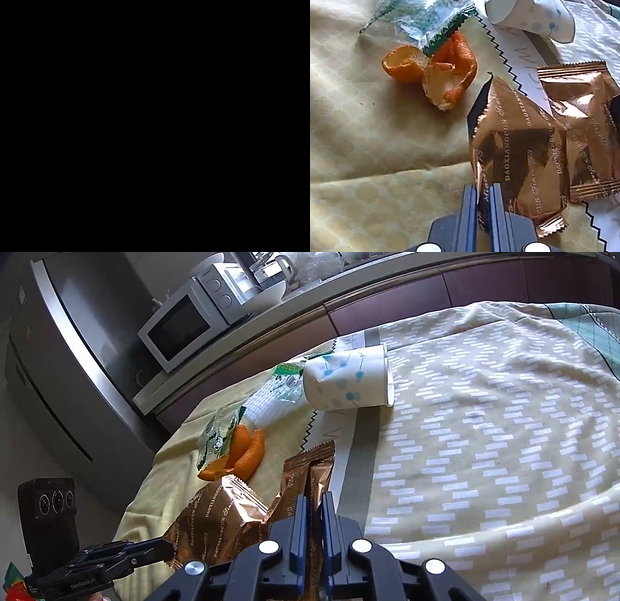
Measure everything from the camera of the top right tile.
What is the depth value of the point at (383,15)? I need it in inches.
roughly 8 inches
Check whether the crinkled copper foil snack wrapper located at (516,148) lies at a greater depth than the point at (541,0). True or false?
false
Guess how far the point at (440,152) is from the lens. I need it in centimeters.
roughly 16 centimeters
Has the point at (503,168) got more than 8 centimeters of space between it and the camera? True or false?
true
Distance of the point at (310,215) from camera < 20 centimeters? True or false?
true
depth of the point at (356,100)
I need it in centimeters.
roughly 16 centimeters
